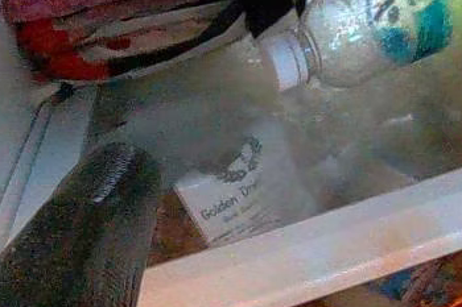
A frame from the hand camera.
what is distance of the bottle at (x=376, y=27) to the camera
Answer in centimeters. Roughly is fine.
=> 26 cm
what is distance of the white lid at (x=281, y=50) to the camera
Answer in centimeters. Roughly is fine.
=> 25 cm
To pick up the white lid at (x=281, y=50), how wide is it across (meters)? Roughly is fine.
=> 0.02 m
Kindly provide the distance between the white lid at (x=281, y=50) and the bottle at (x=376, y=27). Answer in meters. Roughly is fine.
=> 0.05 m
